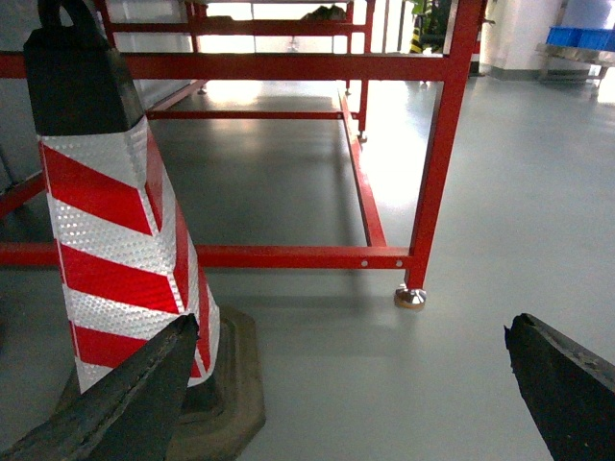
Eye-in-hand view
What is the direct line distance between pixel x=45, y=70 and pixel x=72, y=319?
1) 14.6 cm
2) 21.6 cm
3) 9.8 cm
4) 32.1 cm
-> 4
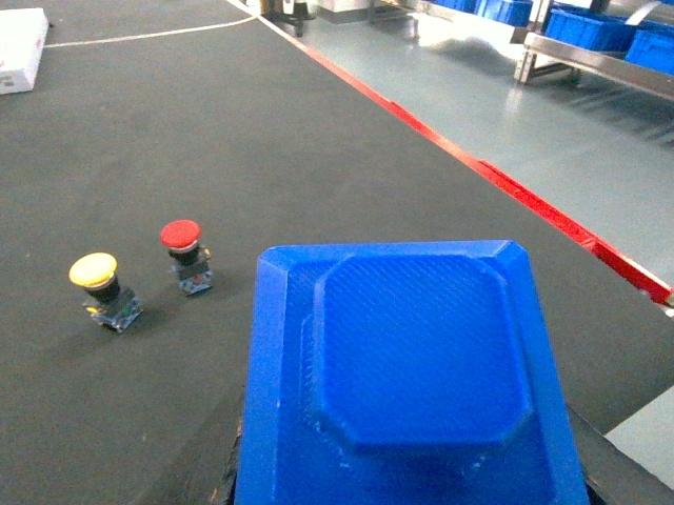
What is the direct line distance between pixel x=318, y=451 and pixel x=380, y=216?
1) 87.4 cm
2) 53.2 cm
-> 2
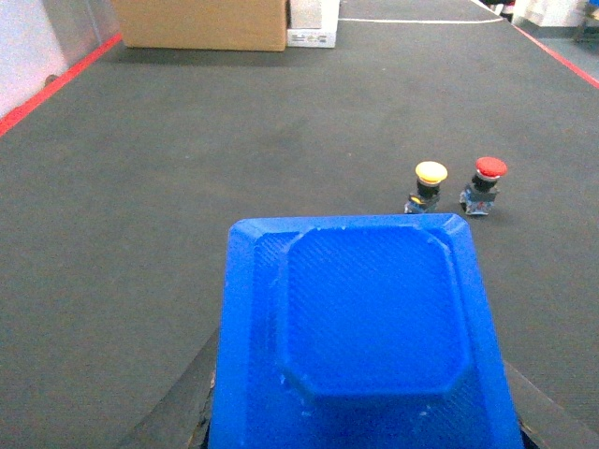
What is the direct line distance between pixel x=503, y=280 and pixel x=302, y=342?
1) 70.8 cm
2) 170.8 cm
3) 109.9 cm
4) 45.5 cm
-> 4
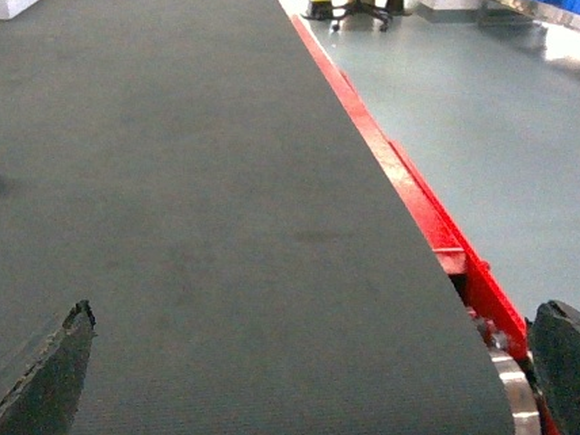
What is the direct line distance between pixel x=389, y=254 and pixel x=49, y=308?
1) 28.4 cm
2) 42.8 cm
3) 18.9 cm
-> 1
